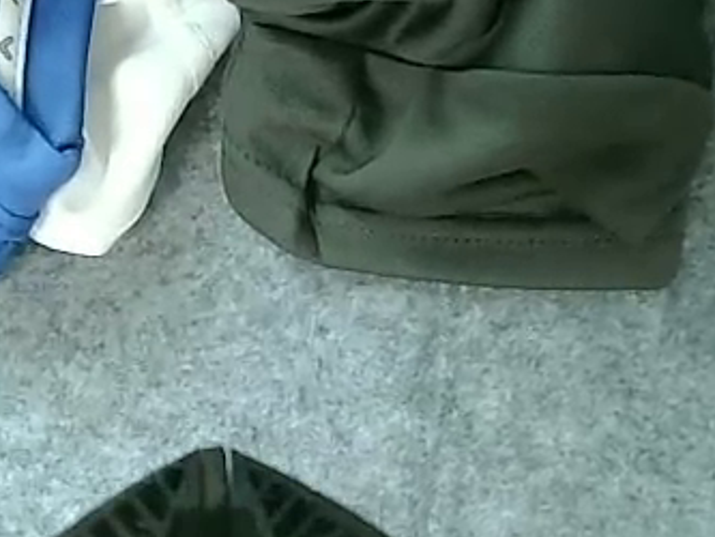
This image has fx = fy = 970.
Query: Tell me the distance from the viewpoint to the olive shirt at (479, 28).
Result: approx. 20.9 cm
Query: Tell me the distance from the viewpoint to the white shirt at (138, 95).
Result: approx. 23.2 cm
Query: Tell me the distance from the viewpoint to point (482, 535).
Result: approx. 24.6 cm
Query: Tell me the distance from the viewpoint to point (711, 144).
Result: approx. 23.0 cm
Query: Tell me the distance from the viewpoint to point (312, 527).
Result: approx. 11.2 cm
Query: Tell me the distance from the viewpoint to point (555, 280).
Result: approx. 23.2 cm
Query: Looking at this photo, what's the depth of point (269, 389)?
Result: approx. 25.5 cm
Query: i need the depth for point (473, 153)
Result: approx. 20.7 cm
